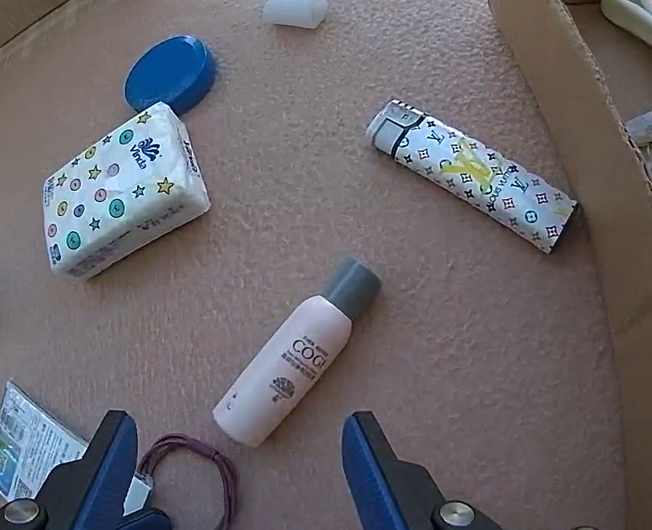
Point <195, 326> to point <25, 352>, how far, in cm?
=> Roughly 10.0 centimetres.
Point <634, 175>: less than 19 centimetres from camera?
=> Yes.
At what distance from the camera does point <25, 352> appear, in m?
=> Roughly 0.194 metres.
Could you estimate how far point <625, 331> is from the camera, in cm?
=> Roughly 11.8 centimetres.
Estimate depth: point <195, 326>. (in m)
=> Roughly 0.176 metres.
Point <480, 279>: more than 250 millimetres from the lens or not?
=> No.
